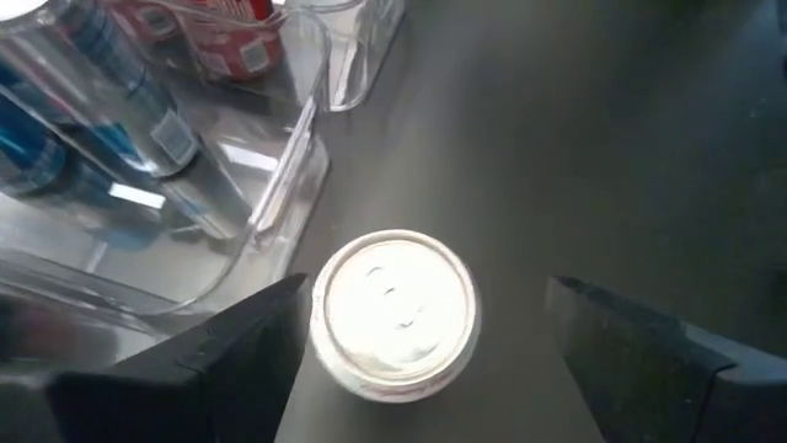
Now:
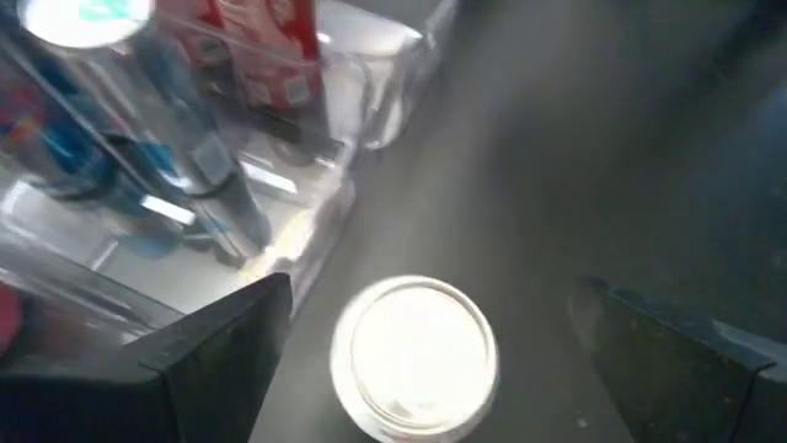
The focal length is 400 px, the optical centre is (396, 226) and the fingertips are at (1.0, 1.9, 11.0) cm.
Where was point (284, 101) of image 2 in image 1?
[244, 71]
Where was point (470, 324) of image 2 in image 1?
[444, 267]
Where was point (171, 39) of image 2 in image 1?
[105, 9]
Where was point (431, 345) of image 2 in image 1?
[408, 295]
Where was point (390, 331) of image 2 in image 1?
[366, 288]
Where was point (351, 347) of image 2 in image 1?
[324, 308]
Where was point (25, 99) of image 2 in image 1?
out of view
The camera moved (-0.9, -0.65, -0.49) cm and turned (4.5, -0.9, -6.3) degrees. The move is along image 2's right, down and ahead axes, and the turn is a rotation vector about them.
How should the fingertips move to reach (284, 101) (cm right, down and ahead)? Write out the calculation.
Match in image 1: (244, 71)
Lens distortion: small
With the camera's turn undone = (244, 71) rotated by (-4.5, 0.9, 6.3) degrees = (271, 92)
Disparity in x = 271 − 284 = -13 px
Pixels from centre = 271 − 396 = -125 px
Depth = (focal length × move right − pixels from centre × move ahead) ÷ disparity = (400 × (-0.9) − (-125) × (-0.49)) ÷ (-13) = (-360 − 61.25) ÷ (-13) = -421.25 ÷ (-13) = 32.4 cm
Right of the camera = (x − centre x) × depth ÷ focal length = (284 − 396) × 32.4 ÷ 400 = -9.1 cm
Down from the camera = (y − centre y) × depth ÷ focal length = (101 − 226) × 32.4 ÷ 400 = -10.1 cm
From the fingertips = (right, down, depth) − fingertips = (-9.1, -10.1, 32.4) − (1.0, 1.9, 11.0) = (-10.1, -12.0, 21.4) cm
Between the fingers? no
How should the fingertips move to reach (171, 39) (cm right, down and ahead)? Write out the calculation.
Match in image 1: (105, 9)
Lens distortion: small
With the camera's turn undone = (105, 9) rotated by (-4.5, 0.9, 6.3) degrees = (148, 22)
Disparity in x = 148 − 171 = -23 px
Pixels from centre = 148 − 396 = -248 px
Depth = (focal length × move right − pixels from centre × move ahead) ÷ disparity = (400 × (-0.9) − (-248) × (-0.49)) ÷ (-23) = (-360 − 121.52) ÷ (-23) = -481.52 ÷ (-23) = 20.9 cm
Right of the camera ≈ -11.9 cm
Down from the camera ≈ -9.9 cm
From the fingertips = (right, down, depth) − fingertips = (-11.9, -9.9, 20.9) − (1.0, 1.9, 11.0) = (-12.9, -11.8, 9.9) cm
Between the fingers? no
